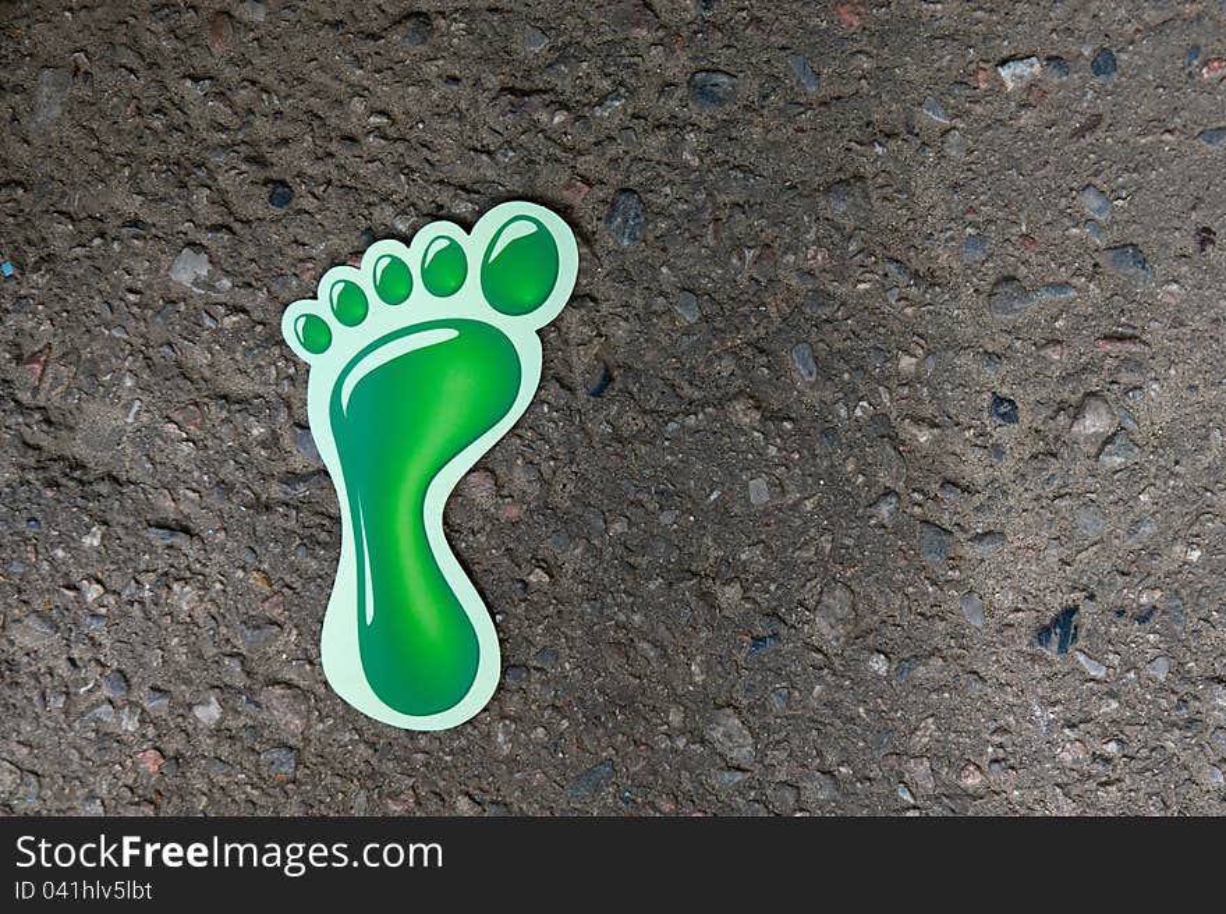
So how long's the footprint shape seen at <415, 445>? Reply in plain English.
Roughly 18.6 cm.
